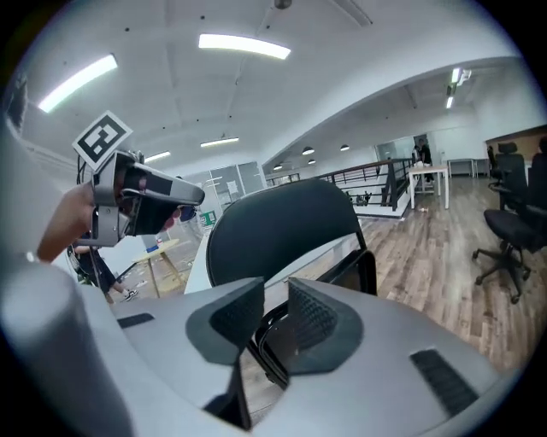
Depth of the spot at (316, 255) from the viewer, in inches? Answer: 14.0 in
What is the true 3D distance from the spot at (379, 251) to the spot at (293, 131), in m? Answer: 3.612 m
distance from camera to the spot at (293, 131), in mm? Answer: 3356 mm
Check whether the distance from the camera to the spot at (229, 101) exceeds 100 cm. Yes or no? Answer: Yes
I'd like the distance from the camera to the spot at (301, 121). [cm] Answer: 296.5 cm
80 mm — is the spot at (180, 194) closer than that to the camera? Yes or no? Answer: No
